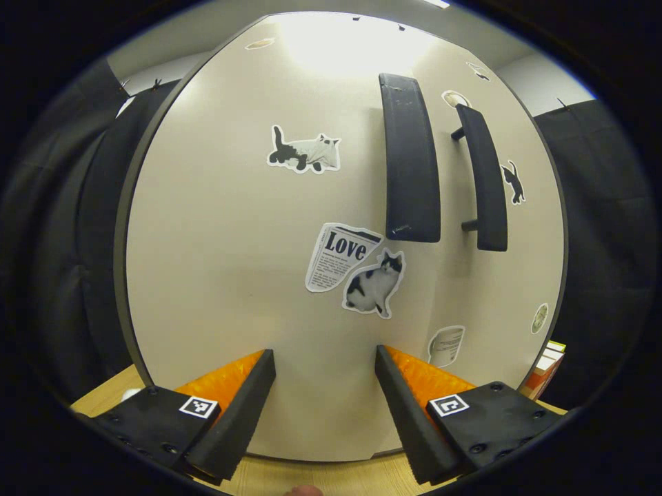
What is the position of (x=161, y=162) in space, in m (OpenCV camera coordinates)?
(-0.148, -0.088, 0.139)

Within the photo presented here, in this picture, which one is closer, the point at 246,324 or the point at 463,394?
the point at 463,394

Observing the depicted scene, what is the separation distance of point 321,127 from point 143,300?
227mm

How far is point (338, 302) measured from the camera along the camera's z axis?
0.151 m

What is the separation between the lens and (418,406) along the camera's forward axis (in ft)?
0.217

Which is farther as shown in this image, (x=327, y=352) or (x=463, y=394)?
(x=327, y=352)

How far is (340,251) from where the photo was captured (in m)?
0.152

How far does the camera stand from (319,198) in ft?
0.497

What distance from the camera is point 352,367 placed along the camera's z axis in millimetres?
152

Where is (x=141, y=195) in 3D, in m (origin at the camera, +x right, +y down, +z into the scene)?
(-0.166, -0.054, 0.137)

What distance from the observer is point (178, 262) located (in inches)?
5.56

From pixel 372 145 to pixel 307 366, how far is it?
0.204m

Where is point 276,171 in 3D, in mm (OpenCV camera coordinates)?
(-40, -63, 149)

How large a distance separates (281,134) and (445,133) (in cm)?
15.1

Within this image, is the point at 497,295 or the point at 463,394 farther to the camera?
the point at 497,295

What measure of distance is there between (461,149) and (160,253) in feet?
0.944

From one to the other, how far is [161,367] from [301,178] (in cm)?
23.9

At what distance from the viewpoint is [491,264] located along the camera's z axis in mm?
165

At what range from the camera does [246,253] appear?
0.481ft

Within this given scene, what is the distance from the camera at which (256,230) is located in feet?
0.483

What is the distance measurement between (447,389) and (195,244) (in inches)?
7.52
